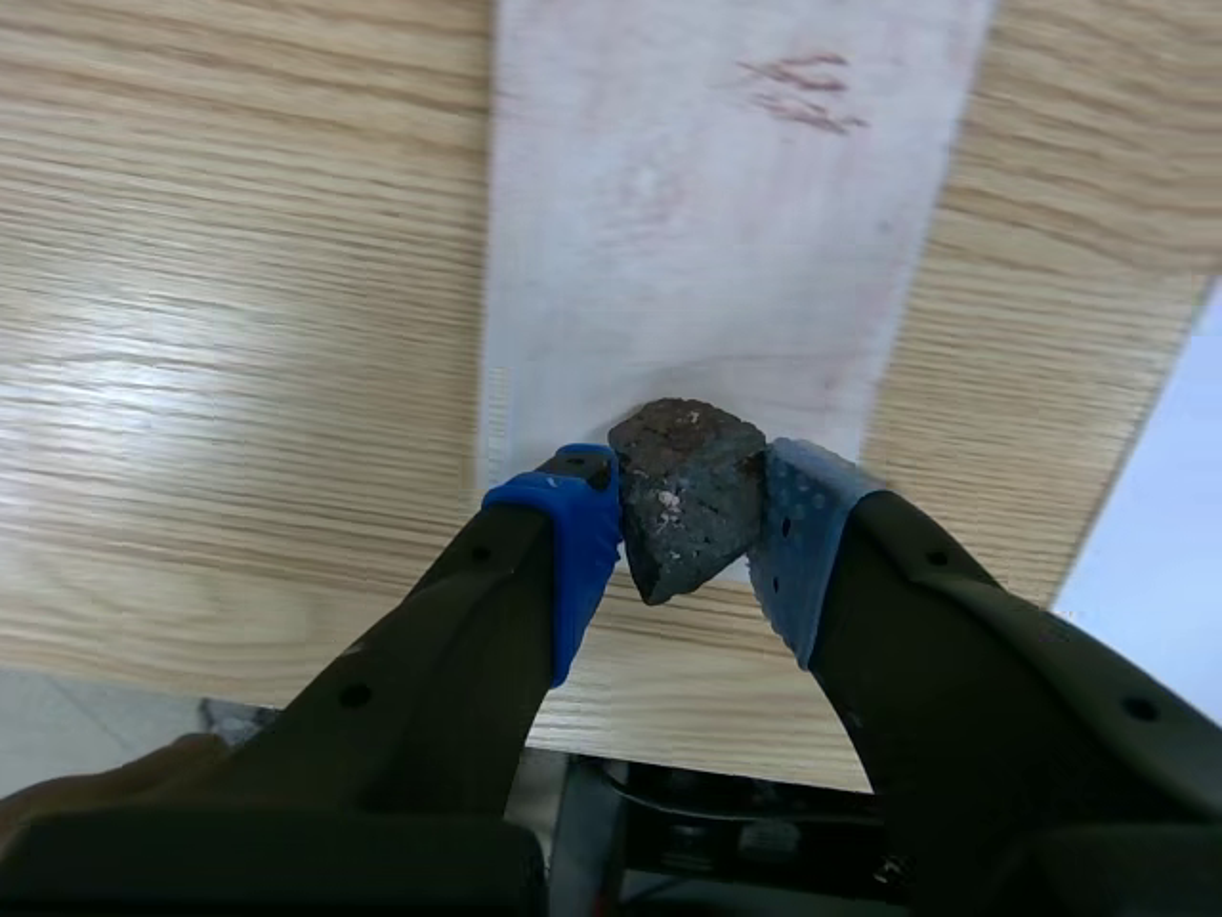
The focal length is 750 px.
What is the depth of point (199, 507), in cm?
14.1
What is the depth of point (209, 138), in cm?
11.2
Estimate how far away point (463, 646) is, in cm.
8.4
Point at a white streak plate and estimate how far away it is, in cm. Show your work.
Pixel: (726, 251)
Opposite edges: (489, 243), (923, 243)
Apparent size = 923 - 489 = 434 px
Actual size ≈ 6.0 cm
Distance from the camera = focal length × actual size / apparent size = 750 × 6.0 / 434 = 10.4 cm
